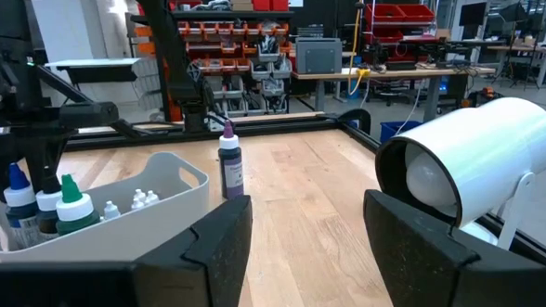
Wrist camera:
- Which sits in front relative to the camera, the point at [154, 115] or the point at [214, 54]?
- the point at [214, 54]
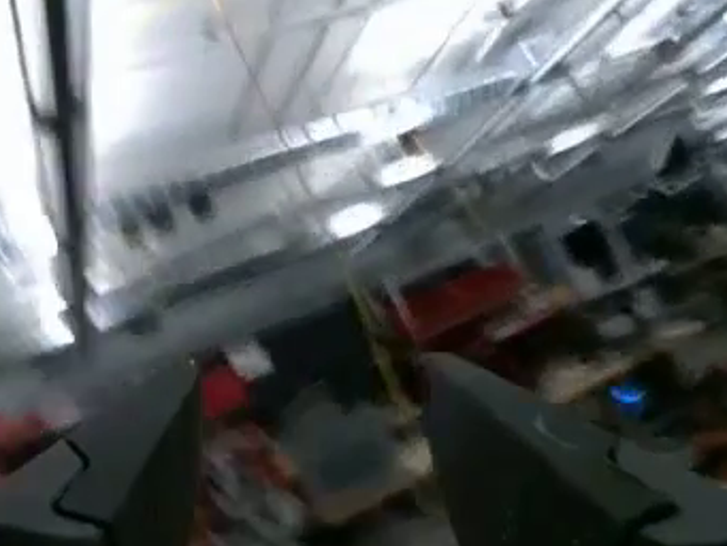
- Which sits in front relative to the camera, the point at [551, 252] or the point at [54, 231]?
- the point at [54, 231]
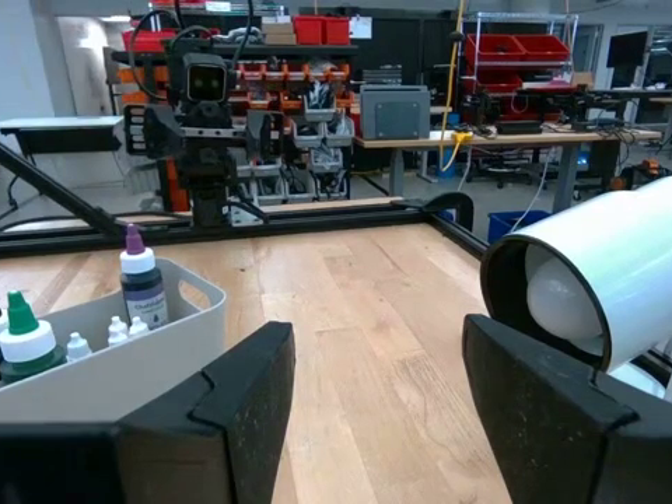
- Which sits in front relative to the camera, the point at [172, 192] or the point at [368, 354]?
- the point at [368, 354]
